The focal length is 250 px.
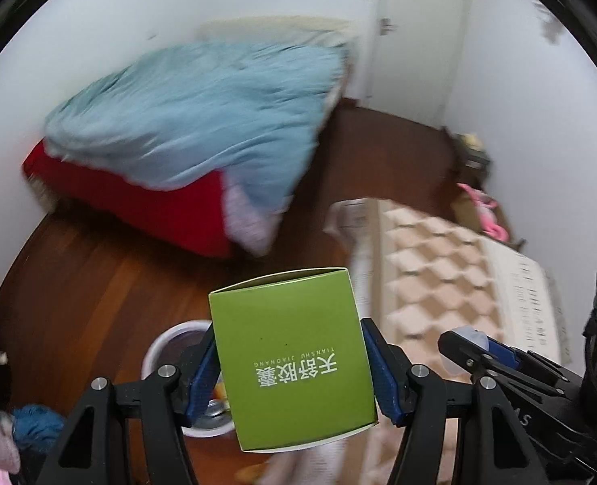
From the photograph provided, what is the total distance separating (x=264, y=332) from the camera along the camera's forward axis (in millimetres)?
92

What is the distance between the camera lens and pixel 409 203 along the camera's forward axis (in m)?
1.248

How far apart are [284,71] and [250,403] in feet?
4.028

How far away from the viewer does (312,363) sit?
0.089 metres

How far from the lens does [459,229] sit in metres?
0.512

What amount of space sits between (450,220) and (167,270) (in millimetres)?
1424

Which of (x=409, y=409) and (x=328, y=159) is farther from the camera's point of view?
(x=328, y=159)

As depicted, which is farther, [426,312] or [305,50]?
[305,50]

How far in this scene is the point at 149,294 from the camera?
2.651 feet

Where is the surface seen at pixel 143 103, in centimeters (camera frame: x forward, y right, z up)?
(67.1, -56.0, 52.1)

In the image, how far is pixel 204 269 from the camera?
899 millimetres

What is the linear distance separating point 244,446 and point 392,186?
1442mm

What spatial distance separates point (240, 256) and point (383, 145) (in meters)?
1.383

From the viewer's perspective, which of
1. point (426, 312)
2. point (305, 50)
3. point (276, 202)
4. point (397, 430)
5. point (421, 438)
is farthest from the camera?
point (305, 50)

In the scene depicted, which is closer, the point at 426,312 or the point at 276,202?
the point at 426,312

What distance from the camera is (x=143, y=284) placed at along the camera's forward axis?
0.835m

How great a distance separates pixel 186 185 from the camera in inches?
24.60

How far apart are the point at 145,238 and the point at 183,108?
67.0cm

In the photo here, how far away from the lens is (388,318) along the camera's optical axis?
359mm

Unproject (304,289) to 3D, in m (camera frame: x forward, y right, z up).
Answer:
(0.103, 0.003, -0.020)

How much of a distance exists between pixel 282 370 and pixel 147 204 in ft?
2.803

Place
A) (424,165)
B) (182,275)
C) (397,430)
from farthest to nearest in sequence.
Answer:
(424,165) → (182,275) → (397,430)

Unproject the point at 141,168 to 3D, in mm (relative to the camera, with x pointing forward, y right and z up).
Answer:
(598, -457, 224)
